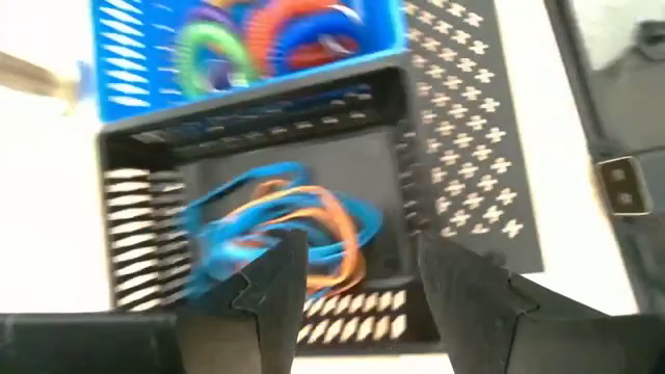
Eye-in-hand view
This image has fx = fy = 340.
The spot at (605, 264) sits 27 centimetres from the camera.
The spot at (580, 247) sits 27 centimetres from the camera.
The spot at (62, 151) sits 42 centimetres from the camera.
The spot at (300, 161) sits 31 centimetres from the camera.
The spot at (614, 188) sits 25 centimetres from the camera.
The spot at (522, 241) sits 28 centimetres from the camera.
